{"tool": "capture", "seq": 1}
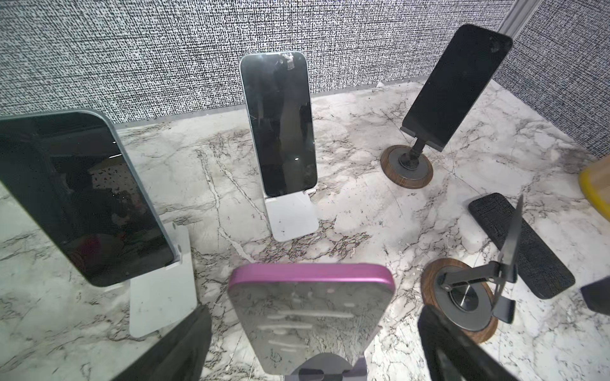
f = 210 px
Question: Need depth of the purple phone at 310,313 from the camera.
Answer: About 9.7 cm.

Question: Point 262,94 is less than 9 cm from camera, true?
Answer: No.

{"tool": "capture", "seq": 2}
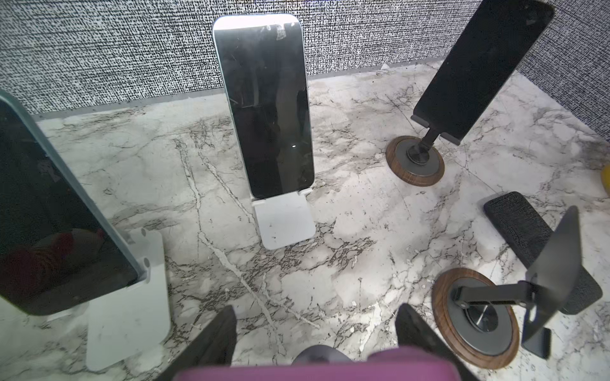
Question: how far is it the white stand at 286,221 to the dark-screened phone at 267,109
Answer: About 12.5 cm.

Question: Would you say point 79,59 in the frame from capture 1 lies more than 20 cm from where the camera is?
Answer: Yes.

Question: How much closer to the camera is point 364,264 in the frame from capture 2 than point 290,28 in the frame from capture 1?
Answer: 15.4 cm.

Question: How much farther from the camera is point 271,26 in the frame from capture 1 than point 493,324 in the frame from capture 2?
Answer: 17.0 cm.

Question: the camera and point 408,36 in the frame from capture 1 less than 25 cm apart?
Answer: No.

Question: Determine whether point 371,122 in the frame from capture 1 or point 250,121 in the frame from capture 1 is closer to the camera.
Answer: Point 250,121 in the frame from capture 1.

